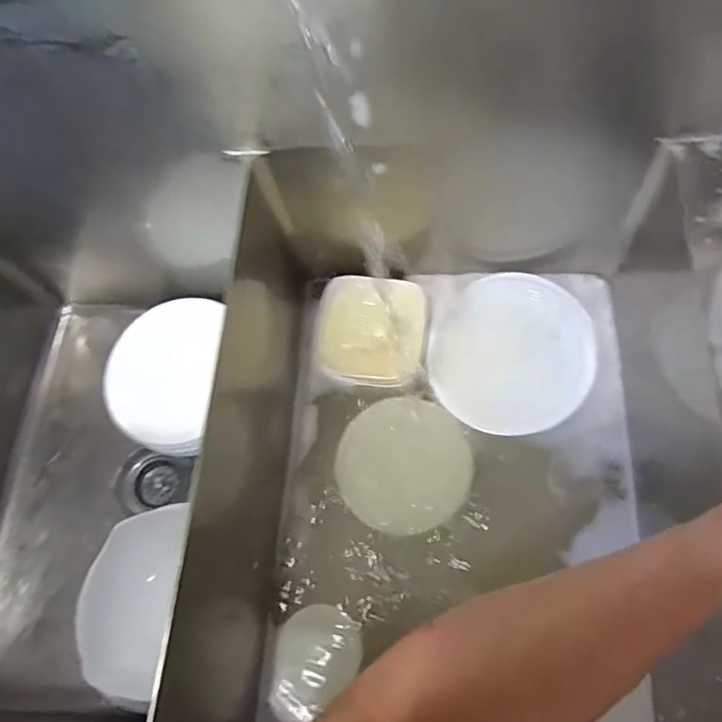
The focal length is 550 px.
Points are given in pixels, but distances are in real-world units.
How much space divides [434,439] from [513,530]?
0.504ft

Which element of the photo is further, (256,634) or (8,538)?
(8,538)

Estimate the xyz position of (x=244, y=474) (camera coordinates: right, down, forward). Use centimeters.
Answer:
(-14.2, 14.3, 70.0)

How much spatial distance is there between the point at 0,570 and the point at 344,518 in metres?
0.51

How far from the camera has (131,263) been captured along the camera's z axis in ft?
3.33

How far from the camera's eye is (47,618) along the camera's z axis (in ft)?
2.68

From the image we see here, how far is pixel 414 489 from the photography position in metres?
0.72

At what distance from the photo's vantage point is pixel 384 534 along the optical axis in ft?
2.32

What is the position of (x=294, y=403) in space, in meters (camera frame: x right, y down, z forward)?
(-0.089, 0.061, 0.782)

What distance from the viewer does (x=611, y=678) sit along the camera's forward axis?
27.2cm

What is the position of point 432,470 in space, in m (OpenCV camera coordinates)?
(0.099, 0.148, 0.729)

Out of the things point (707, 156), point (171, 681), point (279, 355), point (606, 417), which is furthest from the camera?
point (279, 355)

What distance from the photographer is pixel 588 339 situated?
2.394 ft

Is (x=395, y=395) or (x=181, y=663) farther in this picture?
(x=395, y=395)

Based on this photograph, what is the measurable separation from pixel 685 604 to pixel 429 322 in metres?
0.53

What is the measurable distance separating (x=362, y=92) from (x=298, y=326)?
0.37 meters

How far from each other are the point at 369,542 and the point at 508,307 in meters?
0.37

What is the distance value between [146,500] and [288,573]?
28.9 cm

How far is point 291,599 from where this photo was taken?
2.236 feet

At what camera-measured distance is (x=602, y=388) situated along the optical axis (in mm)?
709

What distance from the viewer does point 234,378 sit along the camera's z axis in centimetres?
69.5

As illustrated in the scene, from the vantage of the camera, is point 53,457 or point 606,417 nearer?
point 606,417

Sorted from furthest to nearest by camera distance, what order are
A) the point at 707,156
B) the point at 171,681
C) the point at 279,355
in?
the point at 279,355 → the point at 171,681 → the point at 707,156
